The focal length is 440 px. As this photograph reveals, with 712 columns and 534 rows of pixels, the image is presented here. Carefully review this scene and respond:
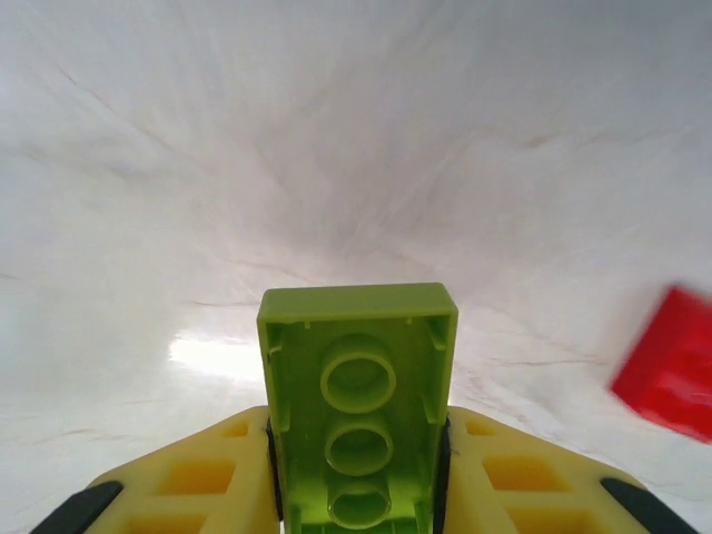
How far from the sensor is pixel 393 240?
0.163m

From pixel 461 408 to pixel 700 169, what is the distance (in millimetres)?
140

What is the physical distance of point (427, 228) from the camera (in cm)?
16.1

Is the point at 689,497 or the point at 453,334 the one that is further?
the point at 689,497

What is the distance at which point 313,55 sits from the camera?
5.89 inches

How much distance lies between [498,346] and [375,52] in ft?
0.386

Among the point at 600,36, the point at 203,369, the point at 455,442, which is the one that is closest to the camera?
the point at 455,442

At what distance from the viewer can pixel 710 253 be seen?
162 mm

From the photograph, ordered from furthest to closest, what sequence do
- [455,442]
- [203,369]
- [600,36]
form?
[203,369], [600,36], [455,442]

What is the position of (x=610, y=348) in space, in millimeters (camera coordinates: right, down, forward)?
(102, 31, 170)

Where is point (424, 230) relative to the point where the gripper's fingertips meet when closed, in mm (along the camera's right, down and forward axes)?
(26, -49, 69)

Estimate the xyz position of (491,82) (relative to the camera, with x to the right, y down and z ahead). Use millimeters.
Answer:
(49, -64, 150)

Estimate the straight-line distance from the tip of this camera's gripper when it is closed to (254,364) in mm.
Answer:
90

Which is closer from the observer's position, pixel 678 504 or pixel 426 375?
pixel 426 375

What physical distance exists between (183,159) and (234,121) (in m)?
0.023

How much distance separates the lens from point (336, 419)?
8.0cm

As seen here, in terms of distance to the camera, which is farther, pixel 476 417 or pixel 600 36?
pixel 600 36

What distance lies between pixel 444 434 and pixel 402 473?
0.050 feet

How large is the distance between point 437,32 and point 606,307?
11.9cm

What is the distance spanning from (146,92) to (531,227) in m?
0.147

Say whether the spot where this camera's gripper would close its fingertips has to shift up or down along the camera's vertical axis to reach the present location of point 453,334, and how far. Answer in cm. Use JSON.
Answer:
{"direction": "up", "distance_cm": 2.4}

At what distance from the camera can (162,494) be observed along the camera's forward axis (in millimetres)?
60

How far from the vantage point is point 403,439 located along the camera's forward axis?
0.083m

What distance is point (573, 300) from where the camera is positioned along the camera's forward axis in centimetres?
16.6

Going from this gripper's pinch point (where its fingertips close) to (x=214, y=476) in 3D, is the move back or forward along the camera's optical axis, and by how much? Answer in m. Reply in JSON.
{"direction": "back", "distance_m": 0.023}

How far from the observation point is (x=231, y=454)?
70mm

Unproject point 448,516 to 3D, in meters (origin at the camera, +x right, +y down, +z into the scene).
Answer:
(0.014, 0.036, 0.063)
